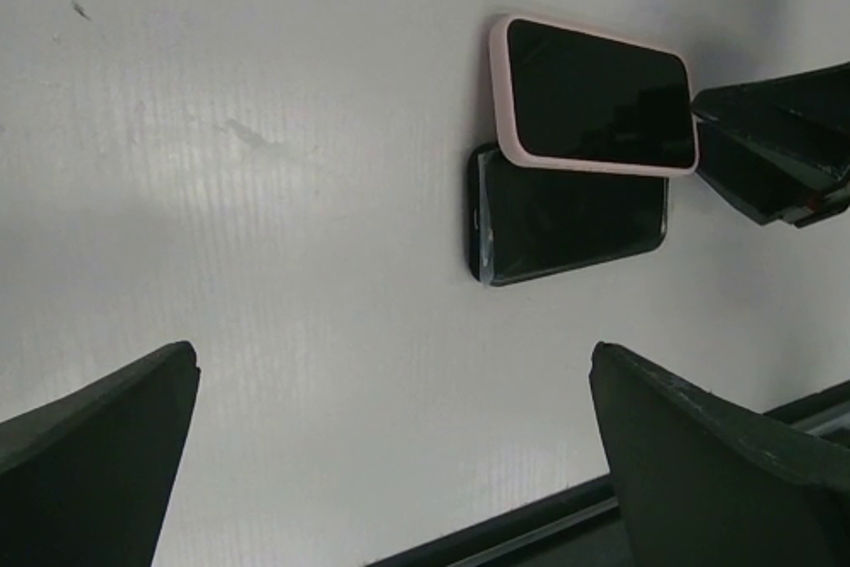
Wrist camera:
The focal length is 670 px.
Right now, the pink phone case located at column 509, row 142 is 20.3 cm from the gripper tips.
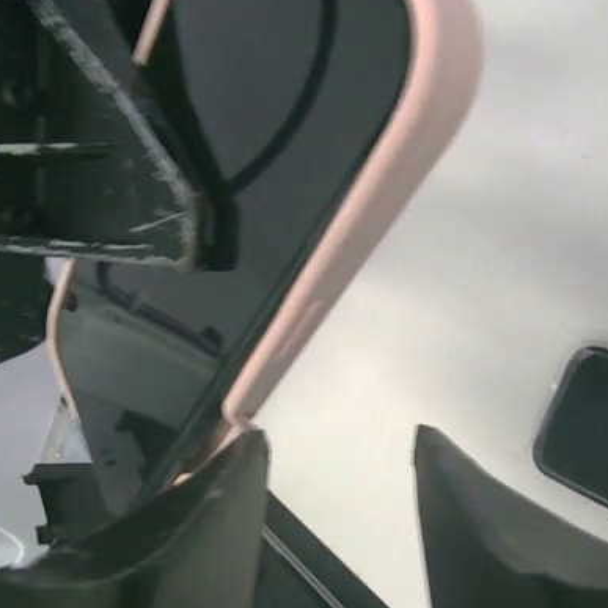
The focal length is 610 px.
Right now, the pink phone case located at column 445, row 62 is 9.0 cm from the gripper tips.
